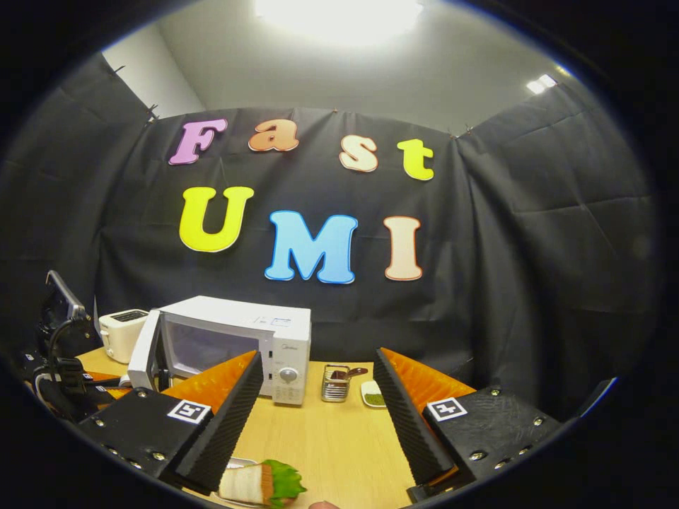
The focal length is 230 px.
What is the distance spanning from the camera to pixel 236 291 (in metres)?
0.796

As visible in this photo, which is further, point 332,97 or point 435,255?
point 332,97

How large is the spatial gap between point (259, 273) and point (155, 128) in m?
1.136

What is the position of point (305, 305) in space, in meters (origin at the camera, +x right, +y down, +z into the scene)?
(-0.127, 0.221, 0.841)

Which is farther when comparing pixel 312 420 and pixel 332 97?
pixel 332 97

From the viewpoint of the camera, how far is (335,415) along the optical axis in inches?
16.55

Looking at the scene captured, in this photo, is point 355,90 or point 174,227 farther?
point 355,90

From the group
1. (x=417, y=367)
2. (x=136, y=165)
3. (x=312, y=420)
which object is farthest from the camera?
(x=136, y=165)

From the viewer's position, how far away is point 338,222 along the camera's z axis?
90.5 centimetres

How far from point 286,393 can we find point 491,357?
2.585 ft

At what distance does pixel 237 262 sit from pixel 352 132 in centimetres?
88.0

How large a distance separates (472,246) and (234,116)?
1.372 meters

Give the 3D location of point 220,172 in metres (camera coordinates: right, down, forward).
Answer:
(-0.512, -0.417, 0.831)

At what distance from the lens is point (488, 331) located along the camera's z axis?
727mm

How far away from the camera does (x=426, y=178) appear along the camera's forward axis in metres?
0.993

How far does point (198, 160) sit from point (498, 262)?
140.2 cm

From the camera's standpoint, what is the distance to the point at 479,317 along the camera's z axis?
79.9 cm

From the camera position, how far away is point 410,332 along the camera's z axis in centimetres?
87.2

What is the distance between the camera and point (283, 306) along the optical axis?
2.706 ft

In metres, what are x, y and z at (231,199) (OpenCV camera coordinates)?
(-0.437, -0.263, 0.827)

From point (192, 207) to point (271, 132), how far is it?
1.772 feet

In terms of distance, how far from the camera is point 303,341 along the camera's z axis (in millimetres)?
450

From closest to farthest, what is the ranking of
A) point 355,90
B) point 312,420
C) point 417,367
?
point 417,367 < point 312,420 < point 355,90
